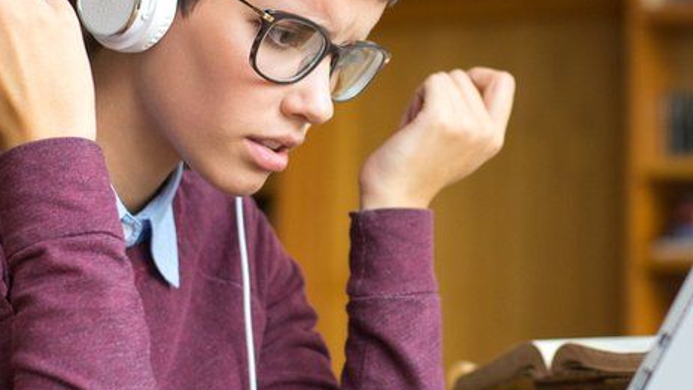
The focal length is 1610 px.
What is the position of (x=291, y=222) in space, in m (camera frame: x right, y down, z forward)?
(-0.15, 0.07, 4.37)

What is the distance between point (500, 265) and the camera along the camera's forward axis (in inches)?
173

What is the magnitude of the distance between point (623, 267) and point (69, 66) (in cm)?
329

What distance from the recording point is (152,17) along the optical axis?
1.09 meters

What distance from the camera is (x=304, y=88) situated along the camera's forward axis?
1.14m

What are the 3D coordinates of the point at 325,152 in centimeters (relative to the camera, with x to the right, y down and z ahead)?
(-6, -12, 447)

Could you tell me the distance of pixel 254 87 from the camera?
1.13m

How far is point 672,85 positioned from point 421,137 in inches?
122

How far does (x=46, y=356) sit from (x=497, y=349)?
3.53 m

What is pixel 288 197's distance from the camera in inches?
172

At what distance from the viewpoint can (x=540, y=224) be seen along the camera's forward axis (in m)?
4.35

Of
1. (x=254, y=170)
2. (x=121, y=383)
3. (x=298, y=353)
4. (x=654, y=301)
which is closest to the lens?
(x=121, y=383)

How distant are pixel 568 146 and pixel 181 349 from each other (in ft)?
10.4

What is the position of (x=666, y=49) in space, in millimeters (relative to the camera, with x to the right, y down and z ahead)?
(849, -385, 4218)

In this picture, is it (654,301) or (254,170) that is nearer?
(254,170)

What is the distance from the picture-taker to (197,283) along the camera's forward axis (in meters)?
1.30

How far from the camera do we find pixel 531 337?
4.33m

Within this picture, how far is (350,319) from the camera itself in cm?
121

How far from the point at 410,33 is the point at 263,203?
63 cm

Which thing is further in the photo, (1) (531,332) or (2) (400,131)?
(1) (531,332)

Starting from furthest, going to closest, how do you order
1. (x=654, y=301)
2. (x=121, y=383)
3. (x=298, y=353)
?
(x=654, y=301) > (x=298, y=353) > (x=121, y=383)

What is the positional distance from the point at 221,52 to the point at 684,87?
10.6 ft

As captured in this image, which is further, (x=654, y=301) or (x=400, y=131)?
(x=654, y=301)
